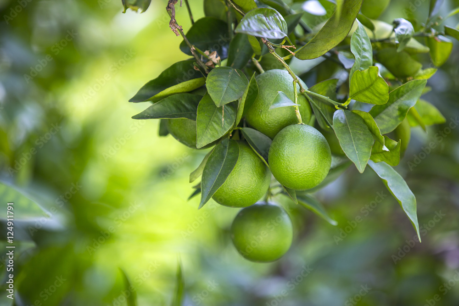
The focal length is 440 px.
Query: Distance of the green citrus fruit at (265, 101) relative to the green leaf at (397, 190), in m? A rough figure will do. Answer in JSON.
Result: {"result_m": 0.15}
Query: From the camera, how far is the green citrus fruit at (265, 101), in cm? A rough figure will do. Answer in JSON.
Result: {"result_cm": 42}
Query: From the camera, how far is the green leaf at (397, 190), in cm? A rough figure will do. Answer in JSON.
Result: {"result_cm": 42}
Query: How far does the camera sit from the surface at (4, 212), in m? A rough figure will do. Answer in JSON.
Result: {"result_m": 0.50}
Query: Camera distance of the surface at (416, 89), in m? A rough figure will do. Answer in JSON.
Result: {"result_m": 0.42}
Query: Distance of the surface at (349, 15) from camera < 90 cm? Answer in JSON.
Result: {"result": true}
